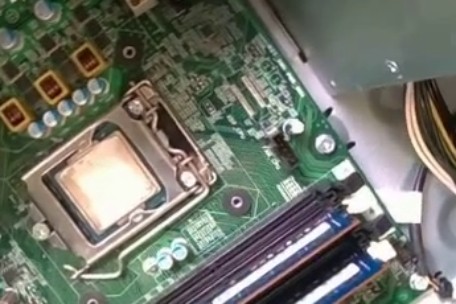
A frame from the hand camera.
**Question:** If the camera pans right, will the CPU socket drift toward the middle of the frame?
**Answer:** No

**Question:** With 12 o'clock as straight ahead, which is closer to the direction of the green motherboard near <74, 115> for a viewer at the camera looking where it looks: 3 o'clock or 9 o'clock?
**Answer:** 9 o'clock

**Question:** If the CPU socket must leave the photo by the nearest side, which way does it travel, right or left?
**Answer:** Left

